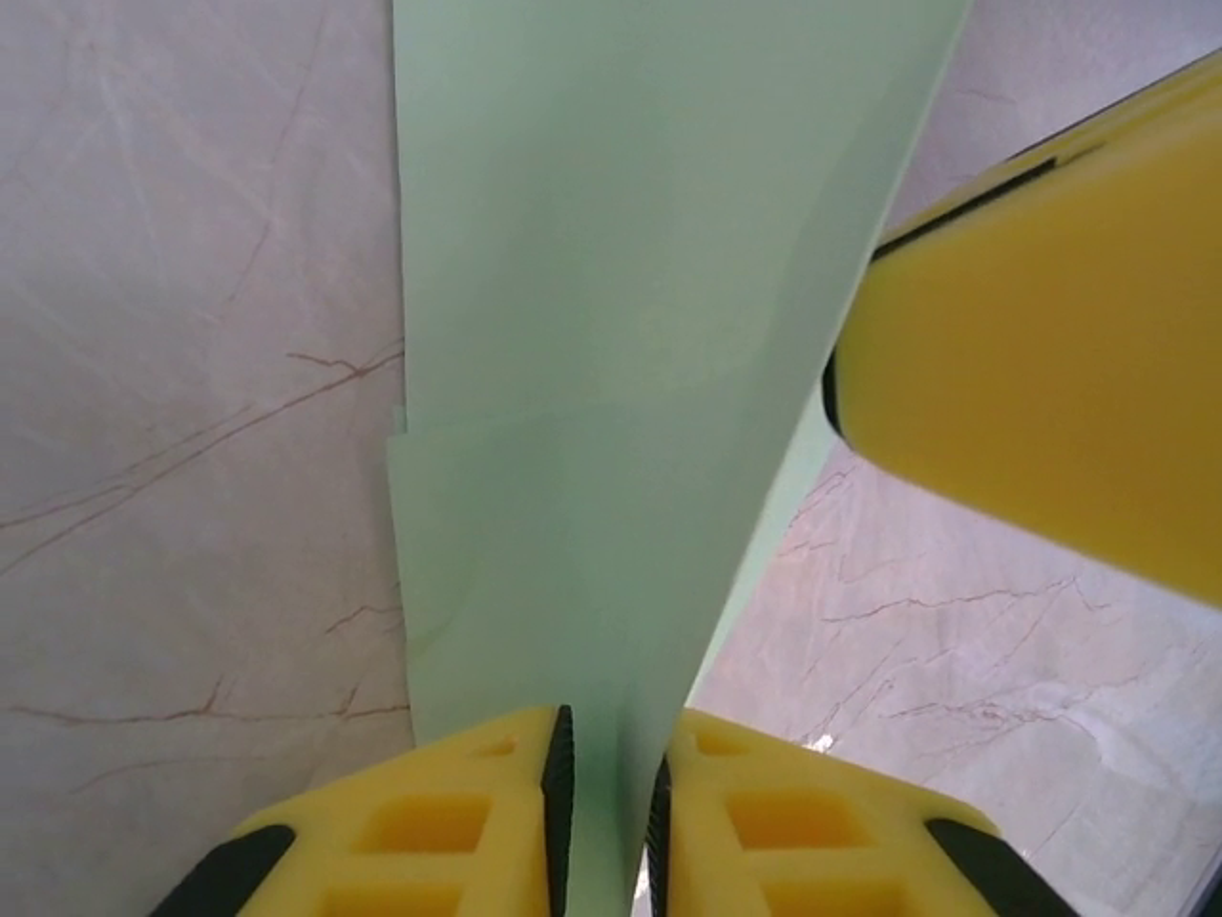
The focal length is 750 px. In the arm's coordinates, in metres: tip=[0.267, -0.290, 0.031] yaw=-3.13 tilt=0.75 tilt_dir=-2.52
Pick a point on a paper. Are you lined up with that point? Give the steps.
Paper: at (611, 287)
Where the gripper would land if lowered vertically: (606, 744)
Offset right in the image ≈ 0.009 m
Offset up in the image ≈ 0.059 m
Image right, in the arm's axes = (cos(yaw), sin(yaw)) = (cos(-3.13), sin(-3.13)) = (-1.000, -0.012)
Image up, in the arm's axes = (-sin(yaw), cos(yaw)) = (0.012, -1.000)
Move = offset right · image right + offset up · image up = 0.009 · (-1.000, -0.012) + 0.059 · (0.012, -1.000) = (-0.008, -0.059) m
Goal = tip + move = (0.267, -0.290) + (-0.008, -0.059) = (0.259, -0.349) m
Distance to move = √((-0.008)² + (-0.059)²) = 0.060 m
Lined up (within 0.02 m)? 0.060 ≥ 0.02, so no
